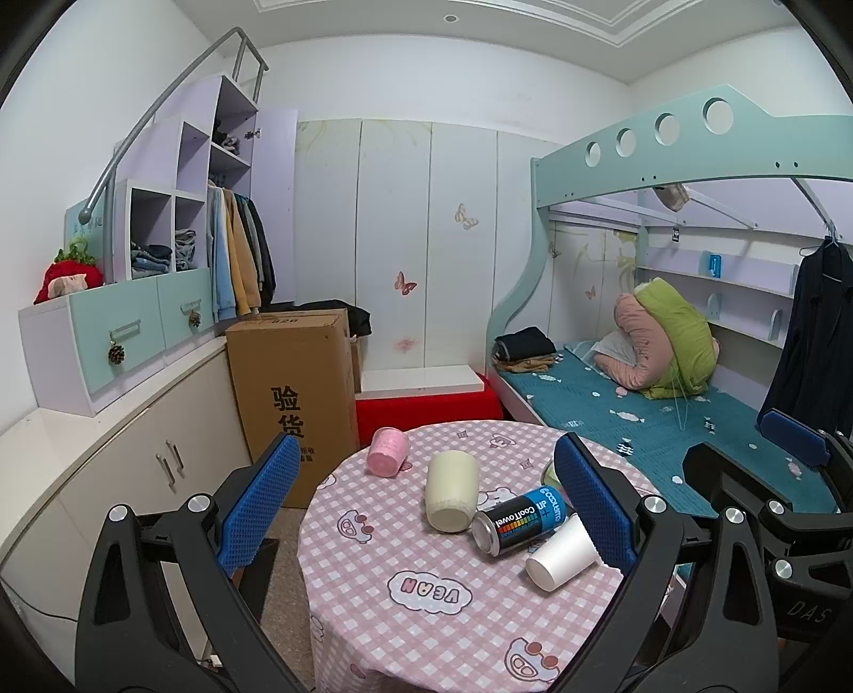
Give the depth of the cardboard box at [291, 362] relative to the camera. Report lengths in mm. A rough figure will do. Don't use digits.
One thousand eighty-nine millimetres
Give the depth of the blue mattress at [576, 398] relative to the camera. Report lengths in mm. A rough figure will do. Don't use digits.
One thousand four hundred one millimetres
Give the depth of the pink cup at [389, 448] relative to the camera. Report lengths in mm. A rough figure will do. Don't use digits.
Five hundred fifteen millimetres
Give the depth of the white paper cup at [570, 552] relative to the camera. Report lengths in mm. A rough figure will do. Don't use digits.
Two hundred eighty-five millimetres
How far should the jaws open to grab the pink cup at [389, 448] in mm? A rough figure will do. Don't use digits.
Sixty millimetres
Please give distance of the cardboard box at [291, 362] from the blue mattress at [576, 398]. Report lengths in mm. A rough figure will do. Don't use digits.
One thousand two hundred twenty-seven millimetres
